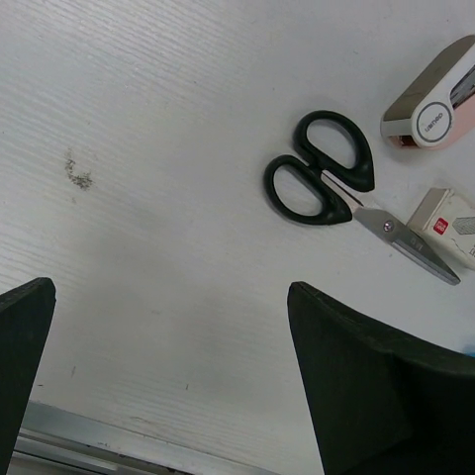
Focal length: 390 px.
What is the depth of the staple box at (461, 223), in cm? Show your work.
True span ≈ 3.1 cm
Edge pixels: (443, 248), (474, 206)
Apparent span = √((474 − 443)² + (248 − 206)²) = 52 px
Depth = focal length × true span ÷ apparent span = 390 × 3.1 ÷ 52 = 23.2 cm
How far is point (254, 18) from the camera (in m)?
0.20
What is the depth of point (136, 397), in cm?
24.5
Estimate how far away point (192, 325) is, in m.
0.24
